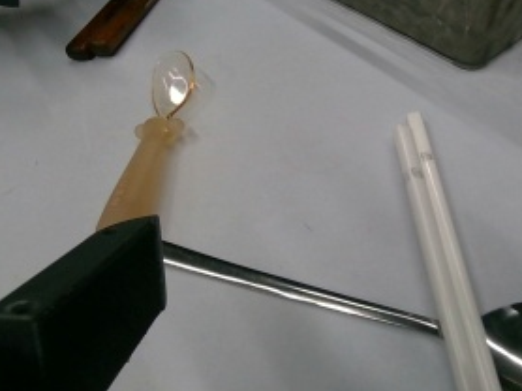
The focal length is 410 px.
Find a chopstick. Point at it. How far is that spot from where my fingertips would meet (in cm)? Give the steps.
Where the fingertips would meet: at (349, 223), depth ≈ 11.2 cm
Chopstick: at (479, 388), depth ≈ 12.0 cm
Ahead = object depth - fingertip depth = 12.0 - 11.2 = 0.8 cm
Right of the fingertips ≈ 3.9 cm
Down from the fingertips ≈ 4.9 cm
Total distance = √(ahead² + right² + down²) = √(0.8² + 3.9² + 4.9²) = 6.3 cm
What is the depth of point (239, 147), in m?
0.208
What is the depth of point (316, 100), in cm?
22.3
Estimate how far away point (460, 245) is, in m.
0.159
